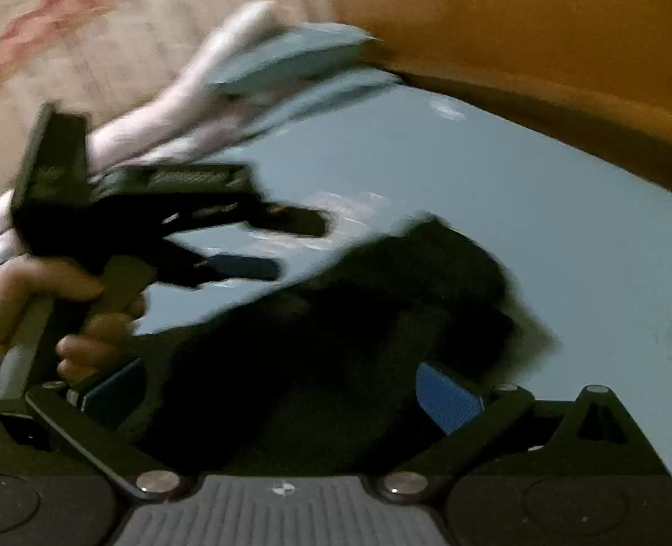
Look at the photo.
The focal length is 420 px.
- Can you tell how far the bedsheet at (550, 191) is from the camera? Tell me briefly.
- The distance from the camera to the bedsheet at (550, 191) is 34.9 cm.
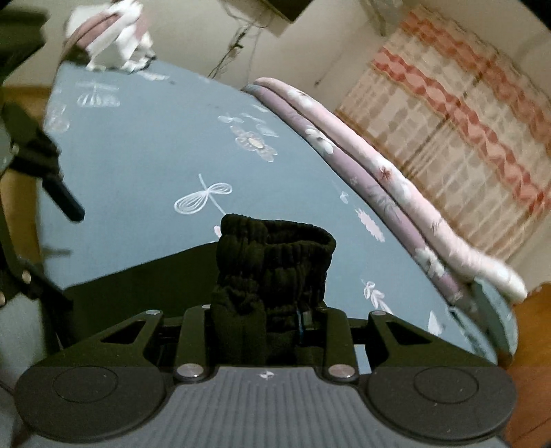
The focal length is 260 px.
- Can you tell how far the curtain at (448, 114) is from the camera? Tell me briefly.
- The distance from the camera to the curtain at (448, 114) is 180.3 cm.
